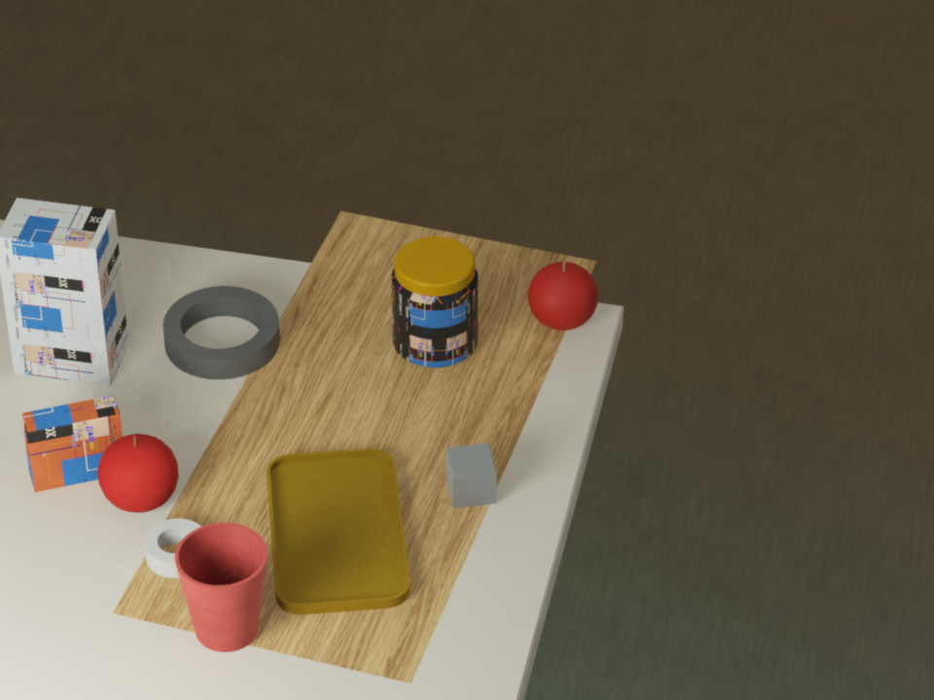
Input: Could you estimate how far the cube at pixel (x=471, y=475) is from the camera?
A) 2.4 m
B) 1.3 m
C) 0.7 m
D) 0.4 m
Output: A) 2.4 m
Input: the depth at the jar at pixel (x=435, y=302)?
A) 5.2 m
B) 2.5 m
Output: B) 2.5 m
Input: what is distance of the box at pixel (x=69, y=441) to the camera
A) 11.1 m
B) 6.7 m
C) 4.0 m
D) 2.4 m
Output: D) 2.4 m
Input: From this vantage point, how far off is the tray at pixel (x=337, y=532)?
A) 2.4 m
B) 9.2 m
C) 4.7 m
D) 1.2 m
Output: A) 2.4 m
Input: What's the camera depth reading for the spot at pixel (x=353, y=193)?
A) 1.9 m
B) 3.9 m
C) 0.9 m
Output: B) 3.9 m
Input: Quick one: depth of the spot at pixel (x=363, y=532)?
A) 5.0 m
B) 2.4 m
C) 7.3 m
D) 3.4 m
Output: B) 2.4 m
